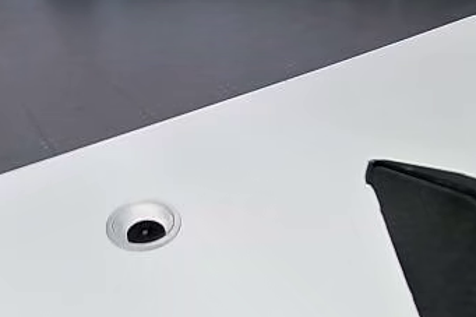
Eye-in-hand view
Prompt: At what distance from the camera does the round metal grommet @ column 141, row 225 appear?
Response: 36.4 cm

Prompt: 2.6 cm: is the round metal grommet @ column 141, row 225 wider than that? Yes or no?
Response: Yes

